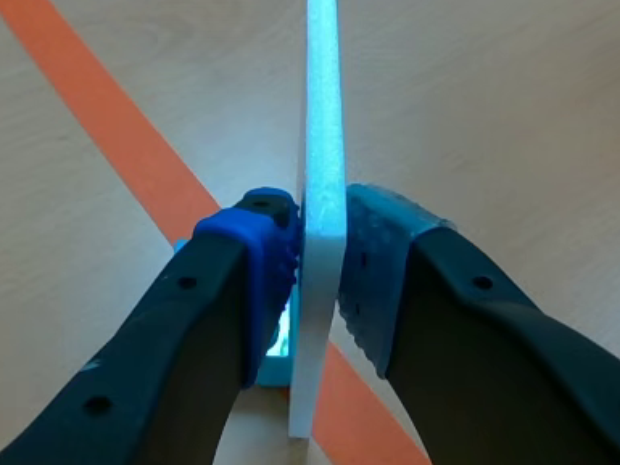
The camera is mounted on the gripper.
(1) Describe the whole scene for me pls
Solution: A two-finger gripper reaches in from the bottom of the frame, with its blue tips on either side of a thin, pale, flat piece seen edge-on. Below is a light wood-look surface crossed diagonally by an orange stripe. A small blue item with a bright patch is partly hidden behind the left finger and the pale piece.
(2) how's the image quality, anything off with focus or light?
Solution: It's a bit soft and low-res, with a bluish cast on the pale piece and the fingertips.
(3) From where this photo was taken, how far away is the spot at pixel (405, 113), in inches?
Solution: 9.1
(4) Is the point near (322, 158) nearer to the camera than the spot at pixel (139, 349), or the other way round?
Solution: spot at pixel (139, 349)
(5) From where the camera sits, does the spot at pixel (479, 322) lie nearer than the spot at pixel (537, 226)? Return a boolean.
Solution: True
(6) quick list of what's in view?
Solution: Two dark gripper fingers with blue tips, a thin pale upright piece between them, a small blue item partly hidden behind, and an orange stripe on a light wood-look surface.
